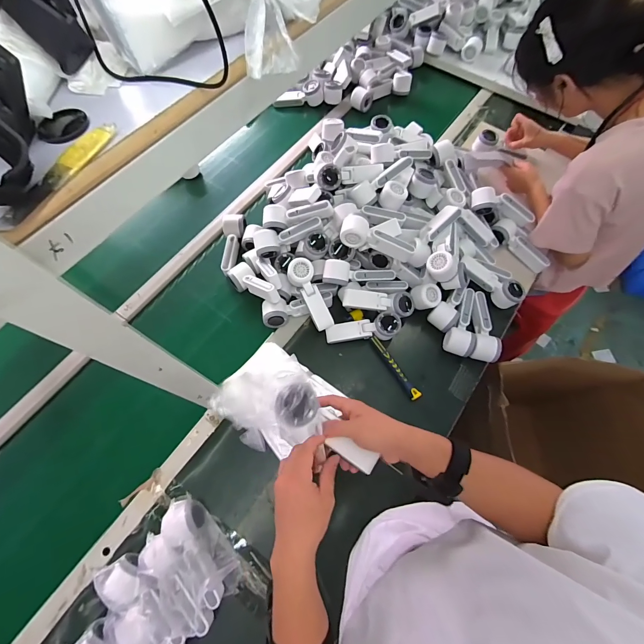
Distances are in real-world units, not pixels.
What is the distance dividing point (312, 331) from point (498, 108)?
1004mm

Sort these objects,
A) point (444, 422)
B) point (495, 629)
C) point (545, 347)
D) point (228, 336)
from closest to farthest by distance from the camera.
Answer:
point (495, 629) → point (444, 422) → point (228, 336) → point (545, 347)

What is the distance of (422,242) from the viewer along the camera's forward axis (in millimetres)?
757

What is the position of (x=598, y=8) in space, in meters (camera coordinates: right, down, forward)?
(0.509, -0.576, 0.597)

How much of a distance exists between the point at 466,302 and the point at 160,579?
0.81 m

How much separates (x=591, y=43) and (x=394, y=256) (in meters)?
0.53

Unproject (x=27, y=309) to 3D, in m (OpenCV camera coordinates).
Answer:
(-0.200, -0.008, 0.221)

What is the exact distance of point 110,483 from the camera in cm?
66.4

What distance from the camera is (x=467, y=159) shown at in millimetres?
913

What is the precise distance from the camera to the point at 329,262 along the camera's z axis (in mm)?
724

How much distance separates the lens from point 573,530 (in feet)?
1.04

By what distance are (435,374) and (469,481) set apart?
0.33 m

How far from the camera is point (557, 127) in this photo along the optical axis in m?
1.07

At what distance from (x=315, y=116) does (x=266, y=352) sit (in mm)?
902

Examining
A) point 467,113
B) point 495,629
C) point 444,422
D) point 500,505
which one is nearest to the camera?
point 495,629

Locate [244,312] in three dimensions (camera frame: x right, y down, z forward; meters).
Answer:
(-0.188, -0.024, 0.789)

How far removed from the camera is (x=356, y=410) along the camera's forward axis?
45.3 centimetres

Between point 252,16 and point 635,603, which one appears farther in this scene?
point 252,16

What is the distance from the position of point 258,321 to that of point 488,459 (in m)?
0.54

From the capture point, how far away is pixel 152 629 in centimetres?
50.7

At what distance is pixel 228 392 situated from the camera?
44.7 cm

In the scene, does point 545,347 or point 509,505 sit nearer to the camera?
point 509,505

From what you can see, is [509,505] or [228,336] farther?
[228,336]
